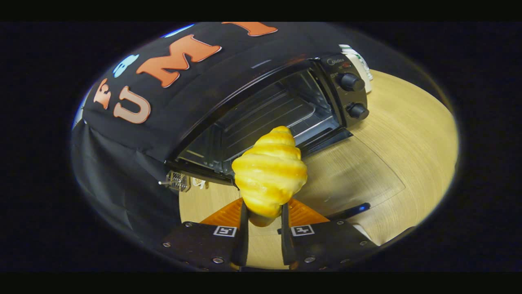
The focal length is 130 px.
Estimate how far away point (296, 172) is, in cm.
11.2
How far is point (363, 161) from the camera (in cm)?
19.2
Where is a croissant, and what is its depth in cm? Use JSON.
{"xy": [269, 175], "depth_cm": 10.6}
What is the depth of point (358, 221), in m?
0.14
